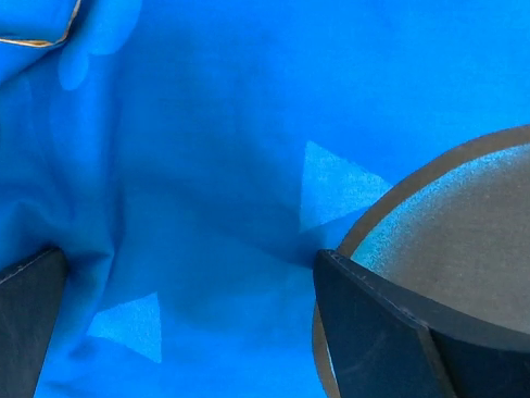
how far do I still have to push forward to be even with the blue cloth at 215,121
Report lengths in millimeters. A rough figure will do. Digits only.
20
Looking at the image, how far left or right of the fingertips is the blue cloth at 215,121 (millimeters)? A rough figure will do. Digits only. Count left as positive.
-9
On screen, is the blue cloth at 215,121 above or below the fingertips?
above
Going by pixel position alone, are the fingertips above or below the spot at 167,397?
above
